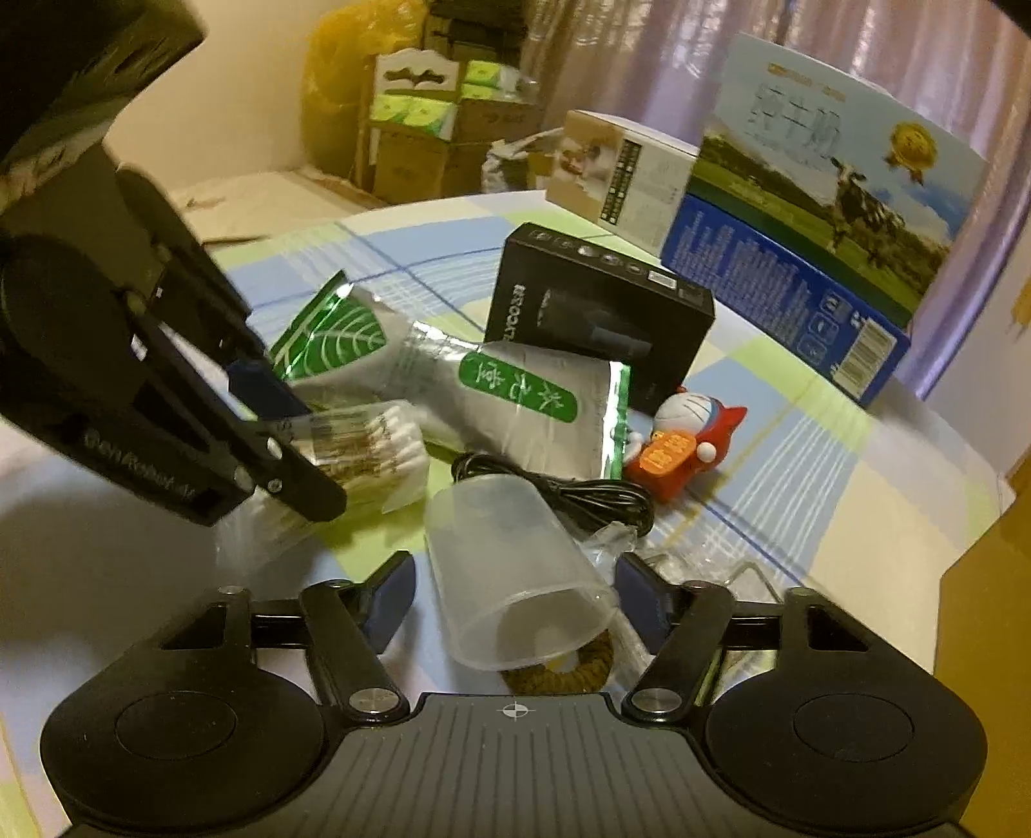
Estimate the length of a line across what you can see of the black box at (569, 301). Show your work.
Physical size ≈ 12.5 cm
Opposite edges: (499, 270), (694, 358)
Apparent size = √((694 − 499)² + (358 − 270)²) = 214 px
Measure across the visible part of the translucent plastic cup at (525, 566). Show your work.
Physical size ≈ 4.2 cm
Opposite edges: (436, 584), (583, 555)
Apparent size = √((583 − 436)² + (584 − 555)²) = 150 px
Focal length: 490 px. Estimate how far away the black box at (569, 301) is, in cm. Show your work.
Depth = focal length × physical size / apparent size = 490 × 12.5 / 214 = 28.6 cm
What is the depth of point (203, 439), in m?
0.098
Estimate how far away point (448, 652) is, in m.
0.166
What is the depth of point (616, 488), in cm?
22.3
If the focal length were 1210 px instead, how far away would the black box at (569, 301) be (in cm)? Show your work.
Depth = focal length × physical size / apparent size = 1210 × 12.5 / 214 = 70.7 cm
